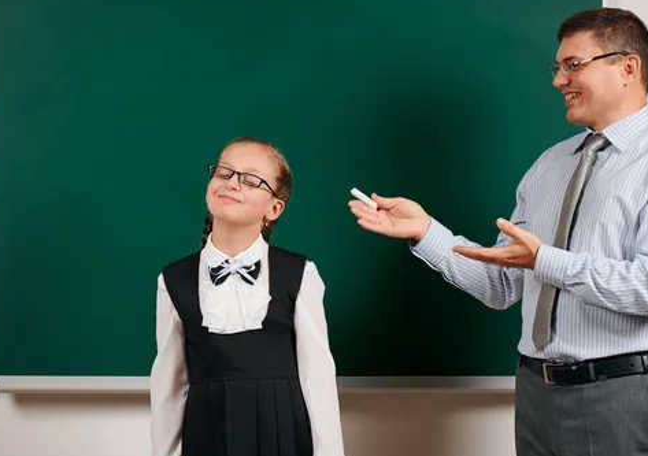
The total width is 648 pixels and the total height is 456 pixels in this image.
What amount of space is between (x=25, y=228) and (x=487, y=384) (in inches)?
61.6

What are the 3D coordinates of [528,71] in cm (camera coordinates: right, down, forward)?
(66, -50, 245)

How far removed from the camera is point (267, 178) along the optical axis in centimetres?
176

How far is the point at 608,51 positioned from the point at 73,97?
164 cm

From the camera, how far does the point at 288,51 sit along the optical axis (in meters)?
2.47

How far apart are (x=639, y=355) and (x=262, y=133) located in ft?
4.39

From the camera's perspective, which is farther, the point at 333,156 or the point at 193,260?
the point at 333,156

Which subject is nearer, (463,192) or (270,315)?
(270,315)

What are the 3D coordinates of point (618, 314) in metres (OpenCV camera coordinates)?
(0.64, 0.19, 1.66)

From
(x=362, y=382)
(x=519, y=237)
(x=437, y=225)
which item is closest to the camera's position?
(x=519, y=237)

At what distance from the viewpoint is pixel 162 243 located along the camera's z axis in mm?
2485

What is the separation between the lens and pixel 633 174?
171cm

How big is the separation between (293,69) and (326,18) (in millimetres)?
194

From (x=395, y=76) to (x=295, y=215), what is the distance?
55 centimetres

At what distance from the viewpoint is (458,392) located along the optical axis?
251 cm

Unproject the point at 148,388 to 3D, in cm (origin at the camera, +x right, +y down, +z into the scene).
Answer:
(-56, 51, 247)

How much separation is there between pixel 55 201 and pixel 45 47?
0.50m

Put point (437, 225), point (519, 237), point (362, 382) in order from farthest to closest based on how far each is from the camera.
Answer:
point (362, 382), point (437, 225), point (519, 237)

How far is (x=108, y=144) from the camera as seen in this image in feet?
8.19

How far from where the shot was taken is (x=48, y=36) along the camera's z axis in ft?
8.24

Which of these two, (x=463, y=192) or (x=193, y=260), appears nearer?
(x=193, y=260)

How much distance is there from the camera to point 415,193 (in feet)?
8.06

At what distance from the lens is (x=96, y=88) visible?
98.5 inches
